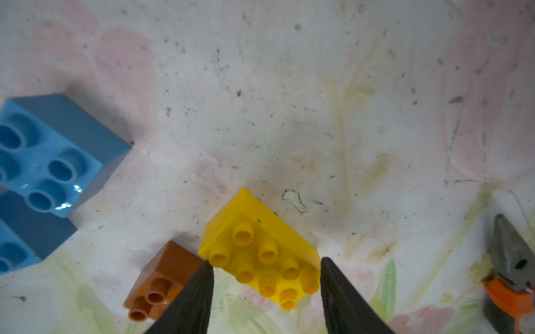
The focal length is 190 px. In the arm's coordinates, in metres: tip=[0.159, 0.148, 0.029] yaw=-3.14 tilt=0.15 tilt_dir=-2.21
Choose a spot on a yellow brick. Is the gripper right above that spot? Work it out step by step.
Yellow brick: pixel (260, 245)
Where the gripper would land: (266, 270)
Error right in the image ~ -0.002 m
Error up in the image ~ 0.016 m
Image right, in the arm's axes = (cos(yaw), sin(yaw)) = (cos(-3.14), sin(-3.14)) = (-1.000, -0.002)
Image up, in the arm's axes = (-sin(yaw), cos(yaw)) = (0.002, -1.000)
Move = error right * image right + error up * image up = -0.002 * (-1.000, -0.002) + 0.016 * (0.002, -1.000) = (0.002, -0.016) m
Goal = tip + move = (0.159, 0.148) + (0.002, -0.016) = (0.161, 0.132) m
Length of the move = sqrt(0.002**2 + (-0.016)**2) = 0.016 m
Lined up (within 0.02 m)? 0.016 < 0.02, so yes
